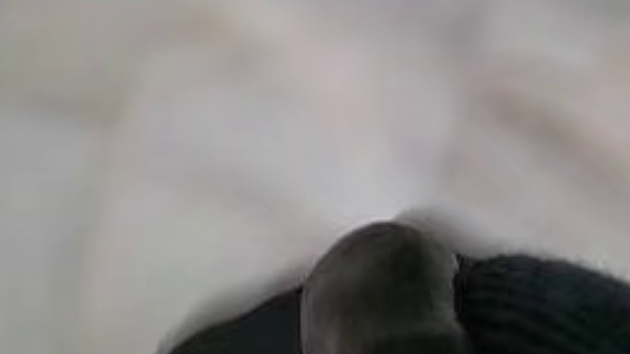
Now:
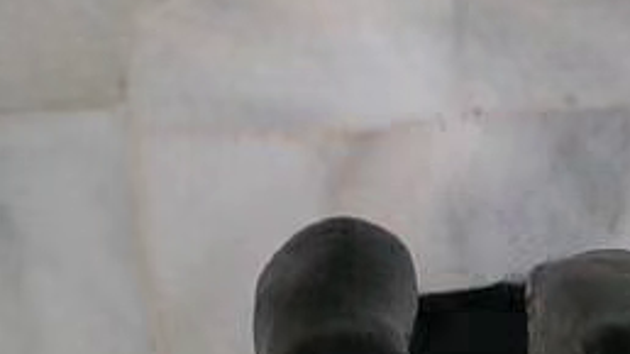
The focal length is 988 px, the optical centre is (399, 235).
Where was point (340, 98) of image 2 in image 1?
[319, 196]
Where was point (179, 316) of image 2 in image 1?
[93, 350]
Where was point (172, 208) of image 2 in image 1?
[123, 244]
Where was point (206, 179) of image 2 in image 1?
[166, 227]
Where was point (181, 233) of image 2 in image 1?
[124, 270]
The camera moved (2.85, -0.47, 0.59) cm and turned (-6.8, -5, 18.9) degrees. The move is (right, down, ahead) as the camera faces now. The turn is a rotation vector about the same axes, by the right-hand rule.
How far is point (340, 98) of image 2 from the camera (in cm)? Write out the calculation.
Match in image 1: (319, 196)
Lens distortion: small
With the camera's turn undone = (319, 196) rotated by (6.8, 5, -18.9) degrees = (376, 94)
Shift in x = 376 − 340 = 36 px
Pixels from centre = 376 − 399 = -23 px
Depth = (focal length × move right − pixels from centre × move ahead) ÷ shift = (988 × 2.85 − (-23) × 0.59) ÷ 36 = (2815.8 − (-13.57)) ÷ 36 = 2829.37 ÷ 36 = 78.6 cm
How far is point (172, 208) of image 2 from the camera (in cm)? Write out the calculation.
Match in image 1: (123, 244)
Lens distortion: small
With the camera's turn undone = (123, 244) rotated by (6.8, 5, -18.9) degrees = (211, 203)
Shift in x = 211 − 172 = 39 px
Pixels from centre = 211 − 399 = -188 px
Depth = (focal length × move right − pixels from centre × move ahead) ÷ shift = (988 × 2.85 − (-188) × 0.59) ÷ 39 = (2815.8 − (-110.92)) ÷ 39 = 2926.72 ÷ 39 = 75.0 cm
